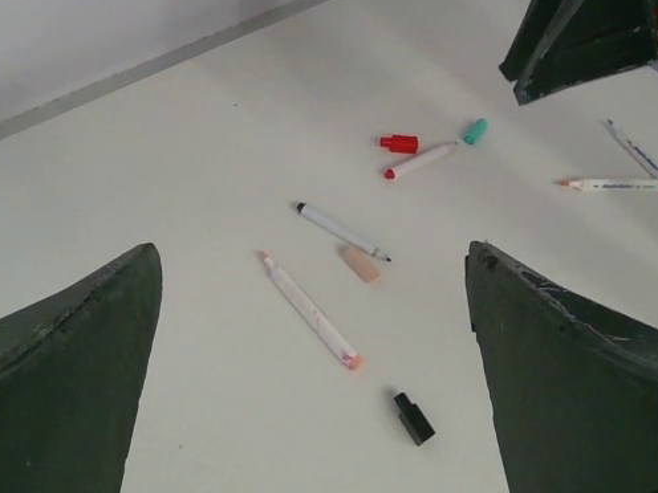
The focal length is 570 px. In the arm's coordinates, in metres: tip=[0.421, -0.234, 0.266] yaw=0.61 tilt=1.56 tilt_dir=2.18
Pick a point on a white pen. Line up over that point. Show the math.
White pen: at (307, 211)
Where the gripper would land: (259, 475)
Error right in the picture ≈ 0.026 m
Error up in the picture ≈ 0.194 m
Picture right, in the arm's axes = (cos(yaw), sin(yaw)) = (cos(0.61), sin(0.61)) = (0.820, 0.573)
Picture up, in the arm's axes = (-sin(yaw), cos(yaw)) = (-0.573, 0.820)
Move = error right × picture right + error up × picture up = 0.026 × (0.820, 0.573) + 0.194 × (-0.573, 0.820) = (-0.090, 0.174) m
Goal = tip + move = (0.421, -0.234) + (-0.090, 0.174) = (0.331, -0.060) m
Distance to move = √((-0.090)² + 0.174²) = 0.196 m
Lined up to begin with (within 0.02 m)? 0.196 ≥ 0.02, so no
